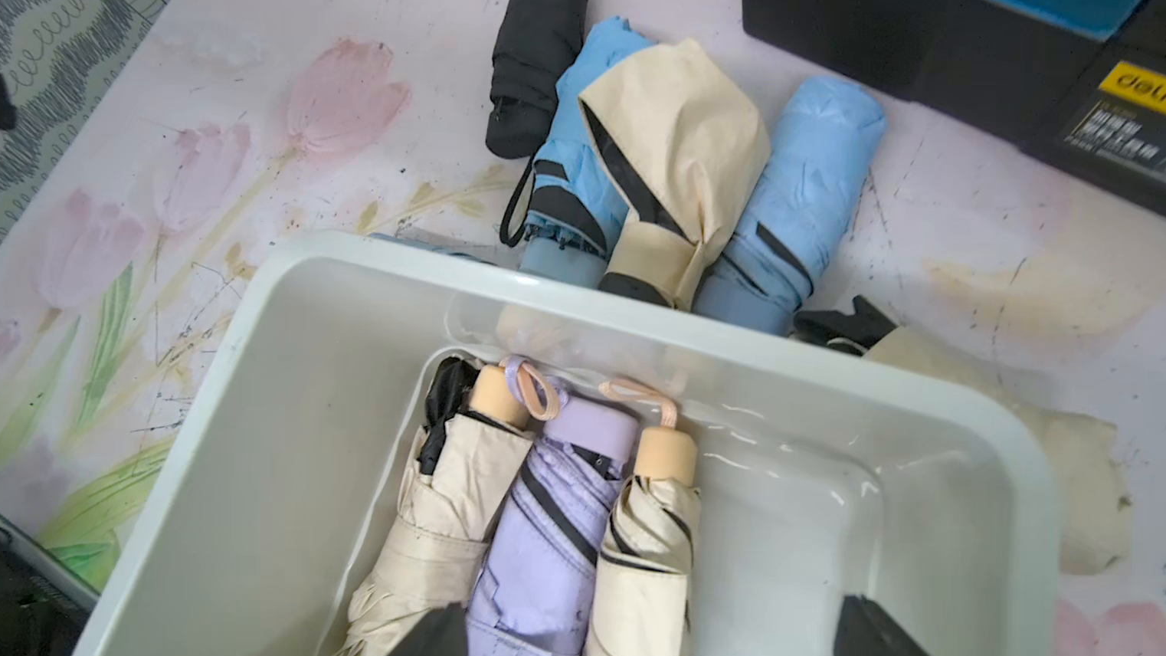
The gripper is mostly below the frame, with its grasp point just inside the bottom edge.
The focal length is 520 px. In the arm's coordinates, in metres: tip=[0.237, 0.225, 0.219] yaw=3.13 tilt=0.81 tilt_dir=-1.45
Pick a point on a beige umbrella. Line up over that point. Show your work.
Beige umbrella: at (637, 605)
Where the gripper would land: (694, 574)
Offset right in the picture ~ -0.024 m
Offset up in the picture ~ -0.011 m
Picture right, in the arm's axes = (cos(yaw), sin(yaw)) = (cos(3.13), sin(3.13)) = (-1.000, 0.012)
Picture up, in the arm's axes = (-sin(yaw), cos(yaw)) = (-0.012, -1.000)
Move = offset right * picture right + offset up * picture up = -0.024 * (-1.000, 0.012) + (-0.011) * (-0.012, -1.000) = (0.024, 0.011) m
Goal = tip + move = (0.237, 0.225) + (0.024, 0.011) = (0.261, 0.236) m
Length of the move = sqrt(0.024**2 + 0.011**2) = 0.026 m
Lined up before the move (within 0.02 m)? 0.026 >= 0.02, so no
